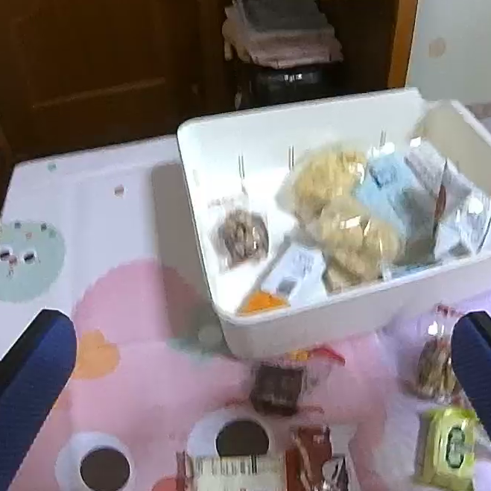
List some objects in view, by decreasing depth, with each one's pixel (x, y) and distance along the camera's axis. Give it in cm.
1. clear plastic food bag: [327, 173], 47.9 cm
2. clear plastic food bag: [241, 235], 43.8 cm
3. clear plastic food bag: [365, 246], 39.8 cm
4. clear plastic food bag: [279, 383], 33.5 cm

